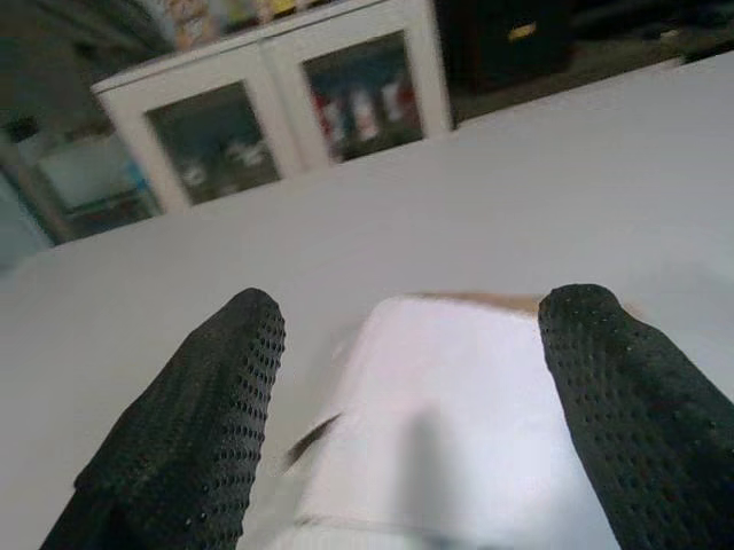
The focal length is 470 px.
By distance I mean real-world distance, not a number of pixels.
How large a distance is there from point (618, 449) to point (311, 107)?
1036mm

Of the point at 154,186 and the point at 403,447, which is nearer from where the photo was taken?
the point at 403,447

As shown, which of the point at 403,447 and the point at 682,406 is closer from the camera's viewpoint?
the point at 682,406

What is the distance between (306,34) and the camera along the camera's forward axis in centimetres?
93.6

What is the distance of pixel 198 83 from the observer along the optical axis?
96.0 cm

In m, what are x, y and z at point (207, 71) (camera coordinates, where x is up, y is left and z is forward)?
(0.415, 0.338, 0.949)

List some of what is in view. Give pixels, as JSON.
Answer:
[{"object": "white box", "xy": [459, 424]}]

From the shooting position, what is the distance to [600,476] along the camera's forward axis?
78 mm

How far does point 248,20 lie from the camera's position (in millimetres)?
1092

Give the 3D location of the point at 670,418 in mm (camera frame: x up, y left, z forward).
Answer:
(-20, -40, 62)

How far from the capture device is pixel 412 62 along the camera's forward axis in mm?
984

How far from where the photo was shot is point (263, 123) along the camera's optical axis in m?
1.019

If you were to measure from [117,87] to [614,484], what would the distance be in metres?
1.107

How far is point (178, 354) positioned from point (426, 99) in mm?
1042

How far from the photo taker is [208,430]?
0.205ft

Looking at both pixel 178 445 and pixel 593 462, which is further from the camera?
pixel 593 462

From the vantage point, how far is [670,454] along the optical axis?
6.1cm
